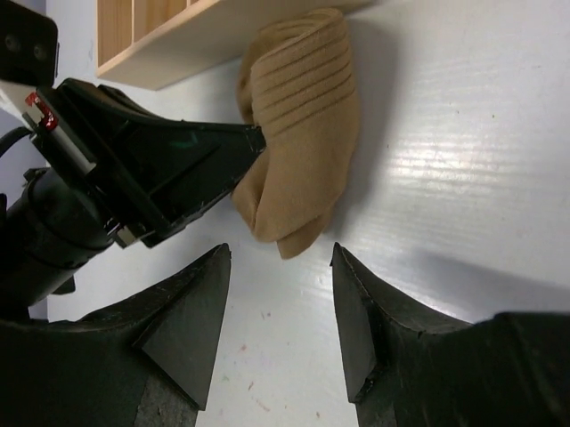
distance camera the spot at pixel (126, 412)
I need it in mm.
About 66mm.
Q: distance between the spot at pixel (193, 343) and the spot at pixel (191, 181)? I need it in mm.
About 117mm.
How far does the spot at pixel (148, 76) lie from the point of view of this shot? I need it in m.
About 0.300m.
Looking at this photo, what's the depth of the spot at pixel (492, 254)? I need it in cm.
About 14.4cm.
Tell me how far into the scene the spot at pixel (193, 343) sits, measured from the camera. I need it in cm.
About 9.9cm.
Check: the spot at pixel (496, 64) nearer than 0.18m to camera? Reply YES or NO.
YES.
